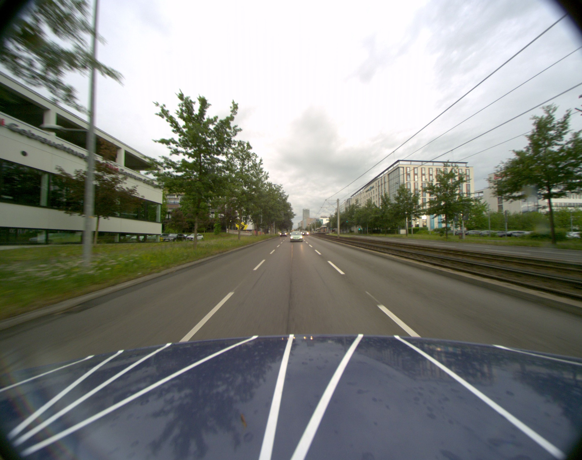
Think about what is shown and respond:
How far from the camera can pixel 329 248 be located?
17.1 metres

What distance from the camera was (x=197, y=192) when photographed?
41.1 ft

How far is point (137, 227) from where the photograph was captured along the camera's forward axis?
74.0 ft

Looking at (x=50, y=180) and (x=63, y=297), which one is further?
(x=50, y=180)

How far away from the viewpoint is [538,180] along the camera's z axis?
57.9 feet

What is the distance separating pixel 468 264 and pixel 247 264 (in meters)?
10.3

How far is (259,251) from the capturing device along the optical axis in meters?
16.8

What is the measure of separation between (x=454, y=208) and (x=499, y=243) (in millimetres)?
7858

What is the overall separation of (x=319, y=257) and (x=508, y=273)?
784 cm

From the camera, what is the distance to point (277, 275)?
25.4 feet

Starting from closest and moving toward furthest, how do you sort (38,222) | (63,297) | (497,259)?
(63,297)
(497,259)
(38,222)

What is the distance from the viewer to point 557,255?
13.5 metres

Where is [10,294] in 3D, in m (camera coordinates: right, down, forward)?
(-5.93, 1.30, 4.31)

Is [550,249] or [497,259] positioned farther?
[550,249]

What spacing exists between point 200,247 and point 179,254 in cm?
453

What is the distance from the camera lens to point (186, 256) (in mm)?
10575

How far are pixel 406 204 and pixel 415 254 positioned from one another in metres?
33.5

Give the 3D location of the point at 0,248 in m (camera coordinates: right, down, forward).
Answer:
(-17.10, 0.93, 11.99)

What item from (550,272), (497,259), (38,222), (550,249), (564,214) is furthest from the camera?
(564,214)

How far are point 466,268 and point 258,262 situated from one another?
9373 millimetres

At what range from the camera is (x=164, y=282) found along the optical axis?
23.0ft

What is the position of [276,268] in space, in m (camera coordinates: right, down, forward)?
(-0.72, 1.62, 9.26)
